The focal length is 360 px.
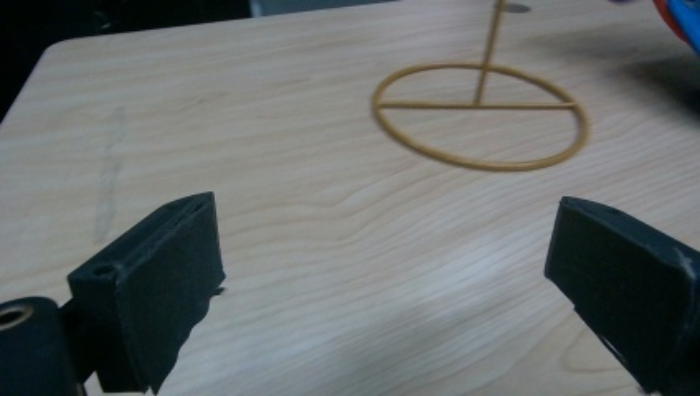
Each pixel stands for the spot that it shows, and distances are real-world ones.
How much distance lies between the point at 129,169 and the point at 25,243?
2.63 inches

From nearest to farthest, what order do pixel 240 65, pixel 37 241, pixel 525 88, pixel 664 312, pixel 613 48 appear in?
pixel 664 312 → pixel 37 241 → pixel 525 88 → pixel 240 65 → pixel 613 48

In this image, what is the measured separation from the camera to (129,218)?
195mm

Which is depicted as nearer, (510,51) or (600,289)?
(600,289)

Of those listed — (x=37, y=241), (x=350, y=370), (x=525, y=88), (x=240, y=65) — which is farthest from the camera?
(x=240, y=65)

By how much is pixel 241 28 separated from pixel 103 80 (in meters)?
0.166

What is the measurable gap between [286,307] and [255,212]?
0.064 m

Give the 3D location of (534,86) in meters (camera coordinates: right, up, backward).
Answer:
(0.158, 0.096, -0.307)

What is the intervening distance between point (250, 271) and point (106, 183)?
0.121 m

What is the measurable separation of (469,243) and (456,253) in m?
0.010

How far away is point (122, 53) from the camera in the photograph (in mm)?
375

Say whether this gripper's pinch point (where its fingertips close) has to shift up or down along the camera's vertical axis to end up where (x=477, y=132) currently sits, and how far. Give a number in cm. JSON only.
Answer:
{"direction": "up", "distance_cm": 5.4}

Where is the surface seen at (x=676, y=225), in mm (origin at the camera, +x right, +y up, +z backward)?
(173, -14, -188)

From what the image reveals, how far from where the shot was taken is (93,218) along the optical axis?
19.6 cm

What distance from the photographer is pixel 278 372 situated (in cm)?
13.5

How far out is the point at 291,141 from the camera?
0.817ft

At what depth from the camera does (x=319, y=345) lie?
142 millimetres

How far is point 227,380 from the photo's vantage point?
5.24 inches

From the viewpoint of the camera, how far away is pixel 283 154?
23.8 centimetres

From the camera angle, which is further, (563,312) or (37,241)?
(37,241)

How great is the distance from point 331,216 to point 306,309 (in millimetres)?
56

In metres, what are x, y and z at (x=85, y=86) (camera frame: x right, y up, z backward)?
(-0.236, 0.100, -0.317)

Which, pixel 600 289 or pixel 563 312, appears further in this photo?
pixel 563 312

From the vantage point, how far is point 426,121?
0.873ft

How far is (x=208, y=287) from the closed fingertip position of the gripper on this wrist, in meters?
0.053

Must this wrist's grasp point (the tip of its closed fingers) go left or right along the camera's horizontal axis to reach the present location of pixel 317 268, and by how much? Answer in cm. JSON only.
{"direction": "left", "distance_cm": 2.5}

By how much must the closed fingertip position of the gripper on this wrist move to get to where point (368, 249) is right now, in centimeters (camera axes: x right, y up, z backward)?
(0.0, -1.8, -6.5)
